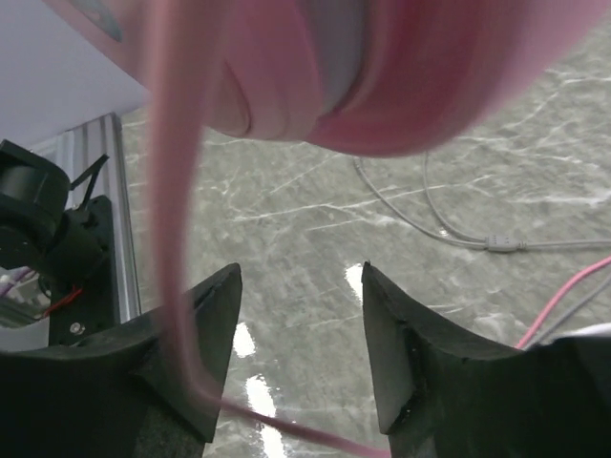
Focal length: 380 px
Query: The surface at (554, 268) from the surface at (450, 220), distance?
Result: 9.7 cm
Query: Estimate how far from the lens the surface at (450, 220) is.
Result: 37.0 cm
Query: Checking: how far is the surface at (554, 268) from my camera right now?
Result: 32.2 cm
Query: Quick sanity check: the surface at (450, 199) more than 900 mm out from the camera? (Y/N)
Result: N
